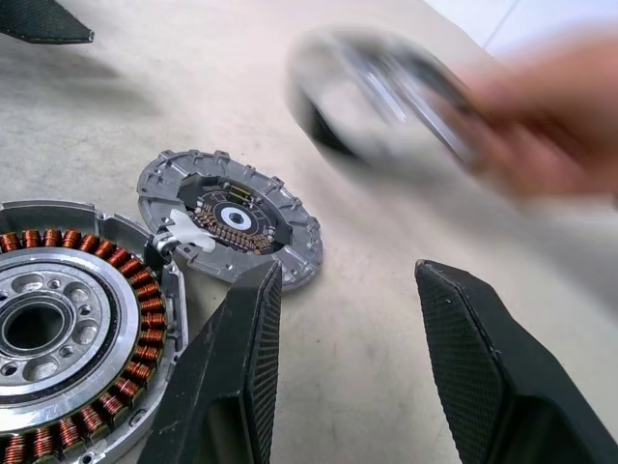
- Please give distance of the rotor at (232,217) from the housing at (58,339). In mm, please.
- 87 millimeters
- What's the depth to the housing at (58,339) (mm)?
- 114 millimeters
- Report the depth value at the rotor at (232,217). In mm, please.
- 180 millimeters
